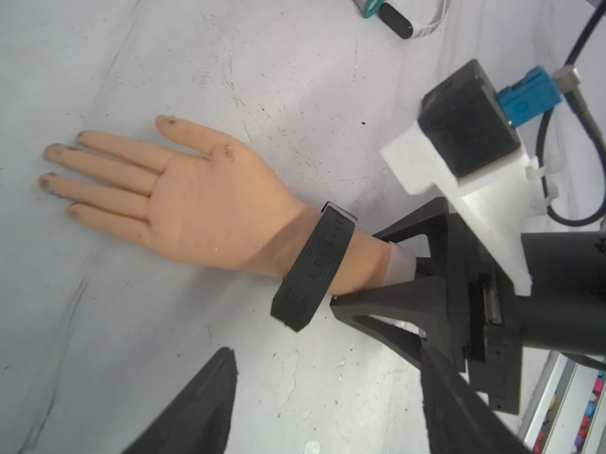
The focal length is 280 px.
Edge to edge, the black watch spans 2.3 centimeters.
